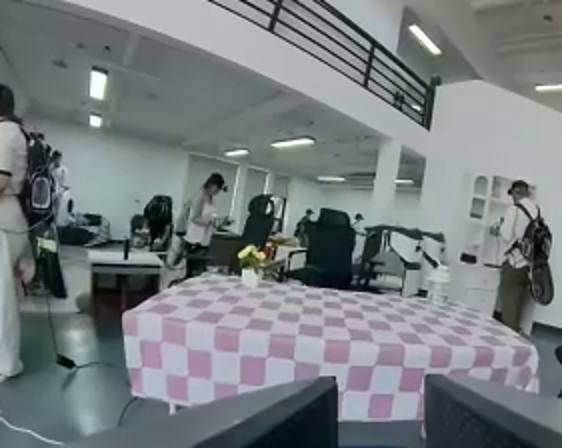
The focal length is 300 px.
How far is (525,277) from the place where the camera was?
2358 mm

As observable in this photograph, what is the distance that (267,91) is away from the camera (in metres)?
3.703

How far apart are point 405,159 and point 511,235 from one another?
8.862 feet

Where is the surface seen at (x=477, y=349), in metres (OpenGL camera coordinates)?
(0.523, -0.358, -0.672)

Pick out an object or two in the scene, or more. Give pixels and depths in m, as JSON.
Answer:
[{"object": "table", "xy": [325, 339], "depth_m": 0.739}]

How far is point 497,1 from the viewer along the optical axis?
3.974 m

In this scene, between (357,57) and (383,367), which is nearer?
(383,367)

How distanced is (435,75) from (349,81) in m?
2.844

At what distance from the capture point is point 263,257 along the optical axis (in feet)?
3.881

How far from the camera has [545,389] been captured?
151.0 cm

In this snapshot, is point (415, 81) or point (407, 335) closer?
point (407, 335)

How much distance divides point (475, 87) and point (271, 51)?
3.123m

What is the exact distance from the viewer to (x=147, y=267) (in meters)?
2.631

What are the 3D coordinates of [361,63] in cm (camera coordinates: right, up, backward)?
(98.3, 224.5, -380.0)

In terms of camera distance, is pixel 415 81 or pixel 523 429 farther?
pixel 415 81

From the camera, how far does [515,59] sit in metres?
4.972

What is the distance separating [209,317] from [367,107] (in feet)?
11.957

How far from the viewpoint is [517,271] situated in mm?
2422
